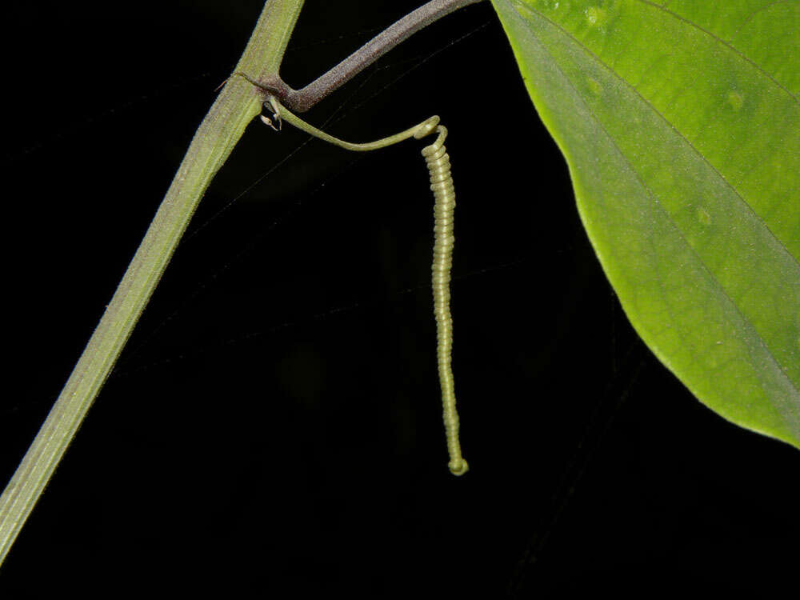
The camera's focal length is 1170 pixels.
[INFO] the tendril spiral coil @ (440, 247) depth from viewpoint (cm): 14.4
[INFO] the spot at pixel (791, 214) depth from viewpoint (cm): 10.4
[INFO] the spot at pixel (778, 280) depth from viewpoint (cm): 10.4
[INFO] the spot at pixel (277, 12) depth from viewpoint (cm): 9.9
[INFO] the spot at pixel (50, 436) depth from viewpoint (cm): 9.7
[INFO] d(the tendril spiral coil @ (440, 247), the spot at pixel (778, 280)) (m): 0.049
